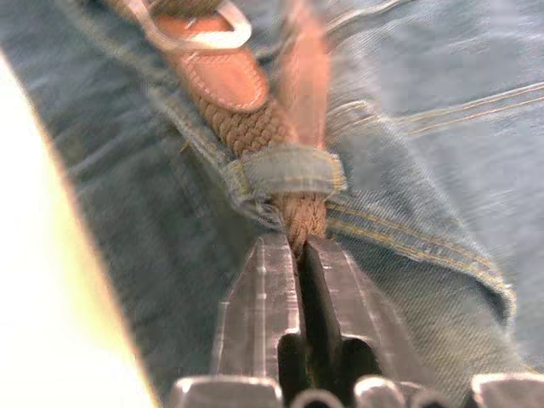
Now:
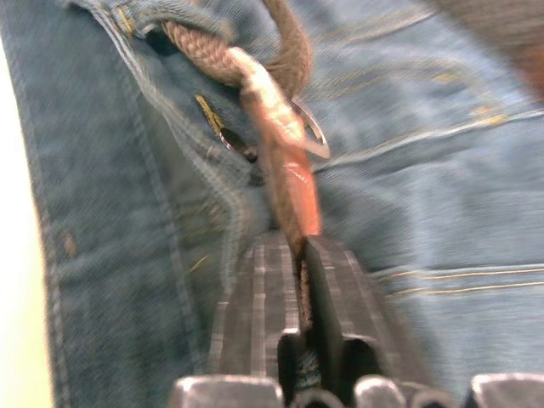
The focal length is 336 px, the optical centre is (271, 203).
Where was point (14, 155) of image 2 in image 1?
[8, 95]
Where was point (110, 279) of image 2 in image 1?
[114, 167]
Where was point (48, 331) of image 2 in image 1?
[76, 215]
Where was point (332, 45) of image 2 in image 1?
out of view
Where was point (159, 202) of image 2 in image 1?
[137, 105]
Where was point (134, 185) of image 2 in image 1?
[115, 97]
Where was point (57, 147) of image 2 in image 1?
[42, 80]
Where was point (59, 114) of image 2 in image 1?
[36, 55]
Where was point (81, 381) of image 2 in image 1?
[112, 241]
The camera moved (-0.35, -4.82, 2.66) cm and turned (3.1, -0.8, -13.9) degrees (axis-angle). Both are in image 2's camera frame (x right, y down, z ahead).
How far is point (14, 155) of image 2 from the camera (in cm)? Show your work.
In image 1: (8, 95)
Lens distortion: small
Corrected for the turn = (8, 95) rotated by (-3.1, 0.8, 13.9) degrees = (51, 58)
Parallax in y = 58 − 155 = -97 px
Pixels from centre = 58 − 203 = -145 px
Depth = (focal length × move down − pixels from centre × move ahead) / parallax = (336 × (-4.82) − (-145) × 2.66) / (-97) = (-1619.52 − (-385.7)) / (-97) = -1233.82 / (-97) = 12.7 cm
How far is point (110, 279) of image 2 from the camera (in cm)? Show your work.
In image 1: (114, 167)
Lens distortion: small
Corrected for the turn = (114, 167) rotated by (-3.1, 0.8, 13.9) degrees = (132, 150)
Parallax in y = 150 − 279 = -129 px
Pixels from centre = 150 − 203 = -53 px
Depth = (focal length × move down − pixels from centre × move ahead) / parallax = (336 × (-4.82) − (-53) × 2.66) / (-129) = (-1619.52 − (-140.98)) / (-129) = -1478.54 / (-129) = 11.5 cm
